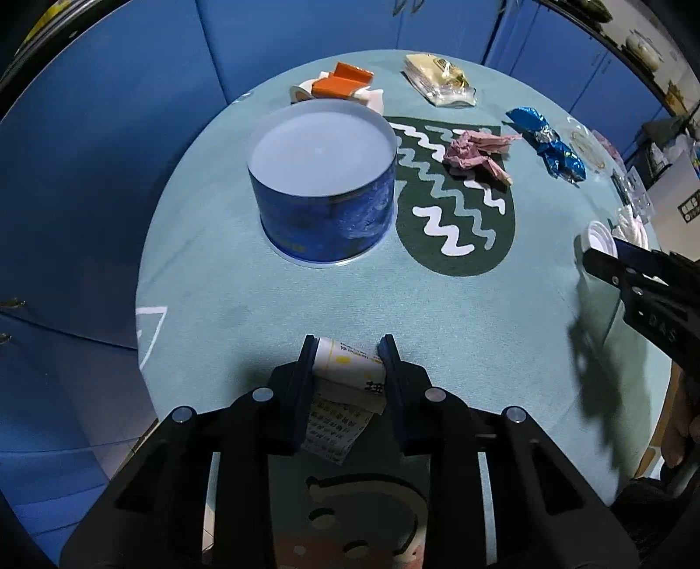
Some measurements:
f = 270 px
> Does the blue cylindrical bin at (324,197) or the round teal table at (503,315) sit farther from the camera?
The round teal table.
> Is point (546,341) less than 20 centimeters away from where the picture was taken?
Yes.
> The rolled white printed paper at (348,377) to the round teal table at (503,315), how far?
10 centimeters.
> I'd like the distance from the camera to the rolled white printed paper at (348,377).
10 centimeters.
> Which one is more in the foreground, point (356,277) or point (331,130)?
Point (331,130).
